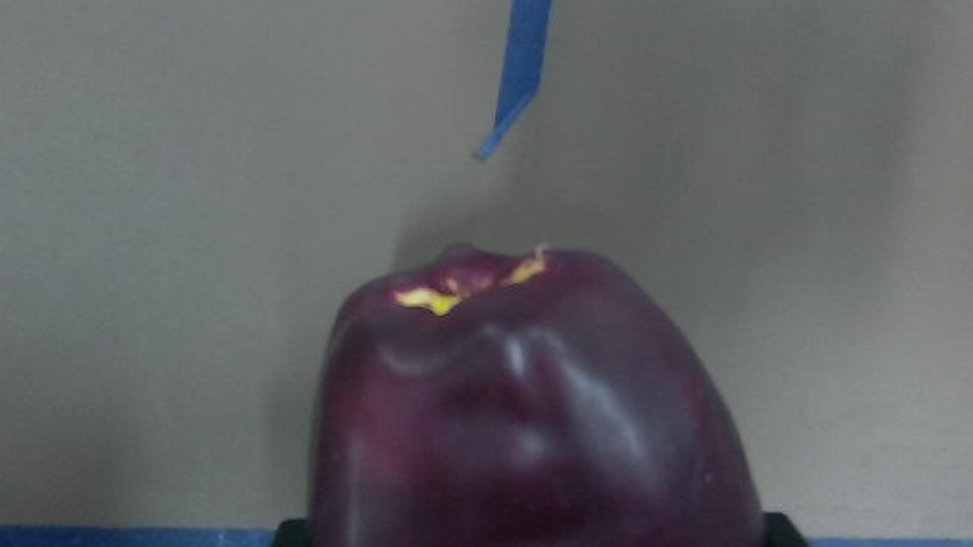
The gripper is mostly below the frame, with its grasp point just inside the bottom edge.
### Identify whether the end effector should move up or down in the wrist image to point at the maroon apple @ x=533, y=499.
up

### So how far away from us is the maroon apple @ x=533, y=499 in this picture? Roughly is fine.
14 cm

